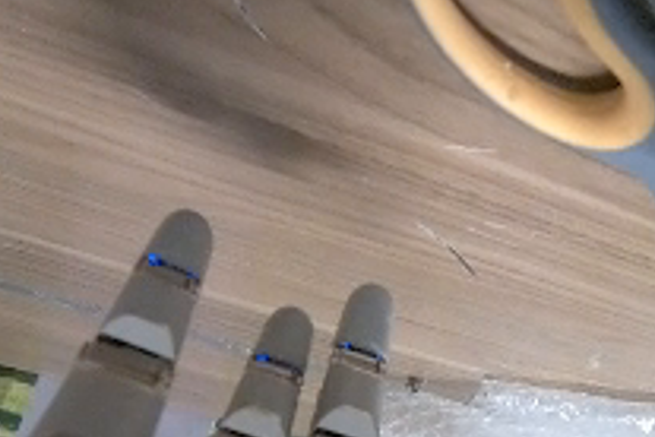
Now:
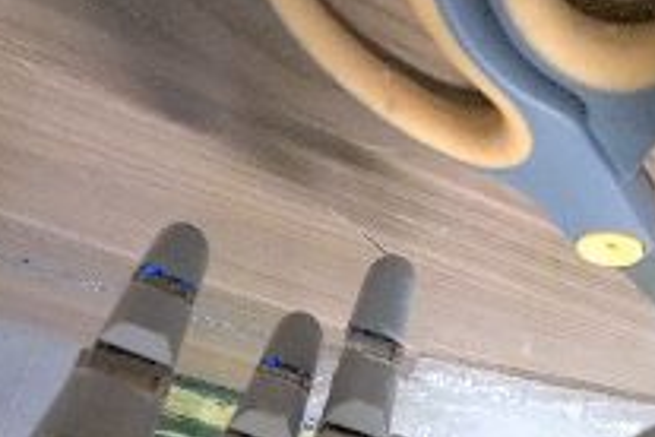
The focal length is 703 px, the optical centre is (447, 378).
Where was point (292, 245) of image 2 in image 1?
[372, 265]
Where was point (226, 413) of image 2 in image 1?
out of view
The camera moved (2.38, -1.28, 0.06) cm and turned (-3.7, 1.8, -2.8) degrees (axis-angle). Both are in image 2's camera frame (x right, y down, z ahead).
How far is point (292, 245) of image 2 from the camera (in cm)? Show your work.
In image 1: (372, 265)
Lens distortion: small, but non-square pixels can throw off triangulation
Estimated depth ~ 26.6 cm
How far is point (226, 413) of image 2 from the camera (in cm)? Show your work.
In image 1: out of view, so can't triangulate
Estimated depth ~ 66.1 cm
